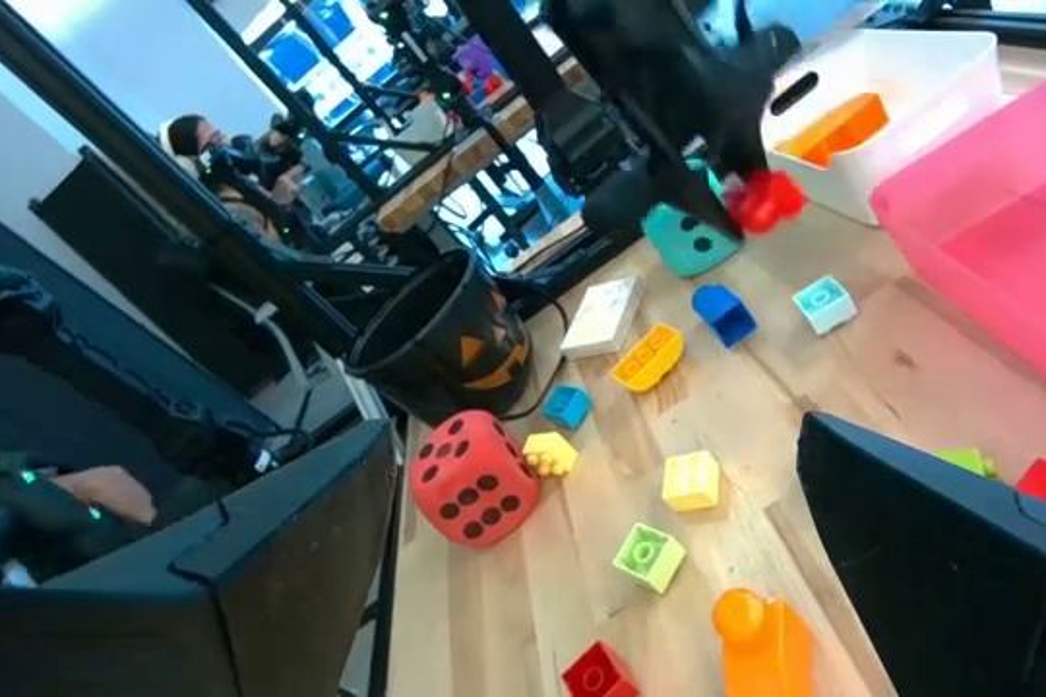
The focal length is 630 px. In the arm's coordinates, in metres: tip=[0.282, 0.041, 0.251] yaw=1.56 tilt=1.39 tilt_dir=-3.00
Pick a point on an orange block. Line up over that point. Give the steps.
Orange block: pixel (762, 630)
Going straight down, the gripper lands: below the image
Error right in the image ~ -0.056 m
Error up in the image ~ 0.090 m
Image right, in the arm's axes = (cos(yaw), sin(yaw)) = (cos(1.56), sin(1.56)) = (0.011, 1.000)
Image up, in the arm's axes = (-sin(yaw), cos(yaw)) = (-1.000, 0.011)
Move = error right * image right + error up * image up = -0.056 * (0.011, 1.000) + 0.090 * (-1.000, 0.011) = (-0.091, -0.055) m
Goal = tip + move = (0.282, 0.041) + (-0.091, -0.055) = (0.191, -0.014) m
Length of the move = sqrt((-0.091)**2 + (-0.055)**2) = 0.106 m
Lined up already (within 0.02 m)? 0.106 >= 0.02, so no
